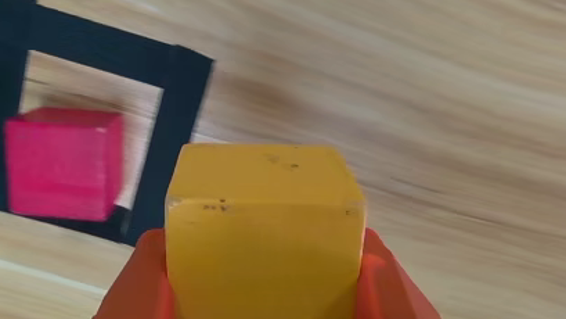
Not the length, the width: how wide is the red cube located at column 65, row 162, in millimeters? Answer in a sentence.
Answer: The estimated width of the red cube located at column 65, row 162 is 53 mm.
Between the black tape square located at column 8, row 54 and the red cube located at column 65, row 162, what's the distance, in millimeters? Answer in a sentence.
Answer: Measured point to point, the black tape square located at column 8, row 54 and the red cube located at column 65, row 162 are 67 mm apart.
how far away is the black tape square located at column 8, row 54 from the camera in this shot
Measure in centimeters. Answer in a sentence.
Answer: Looking through the camera, the black tape square located at column 8, row 54 is about 24.8 cm away.
